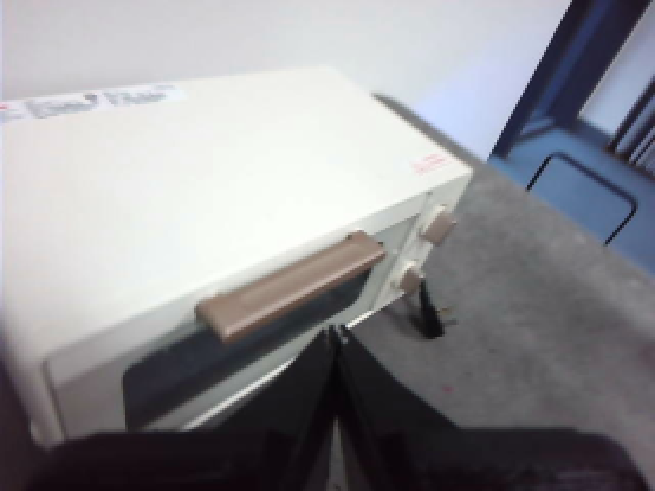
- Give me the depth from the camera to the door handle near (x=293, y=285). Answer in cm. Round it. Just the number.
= 30
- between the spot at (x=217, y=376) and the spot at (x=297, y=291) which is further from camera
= spot at (x=217, y=376)
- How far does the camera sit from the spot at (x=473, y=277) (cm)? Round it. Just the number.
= 66
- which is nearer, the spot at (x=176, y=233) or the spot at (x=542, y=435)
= spot at (x=542, y=435)
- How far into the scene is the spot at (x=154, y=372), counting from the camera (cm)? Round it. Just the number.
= 29
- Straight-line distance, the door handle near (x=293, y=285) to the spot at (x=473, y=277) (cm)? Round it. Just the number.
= 43
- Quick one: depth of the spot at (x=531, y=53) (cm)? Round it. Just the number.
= 138
